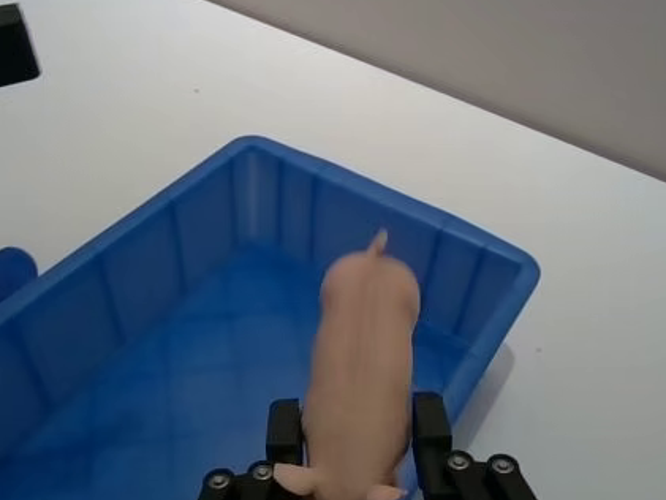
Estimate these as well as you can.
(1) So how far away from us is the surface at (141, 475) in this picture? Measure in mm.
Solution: From the viewpoint of this photo, the surface at (141, 475) is 273 mm away.
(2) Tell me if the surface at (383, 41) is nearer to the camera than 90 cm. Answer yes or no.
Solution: Yes
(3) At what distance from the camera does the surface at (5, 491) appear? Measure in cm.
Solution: From the lens, the surface at (5, 491) is about 26.3 cm away.
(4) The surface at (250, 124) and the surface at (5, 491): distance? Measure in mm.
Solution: The distance of the surface at (250, 124) from the surface at (5, 491) is about 313 mm.
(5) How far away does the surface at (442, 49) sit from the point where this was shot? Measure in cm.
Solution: The distance from the camera to the surface at (442, 49) is 53.7 cm.
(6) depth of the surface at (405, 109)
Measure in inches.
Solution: The camera is separated from the surface at (405, 109) by 20.6 in.
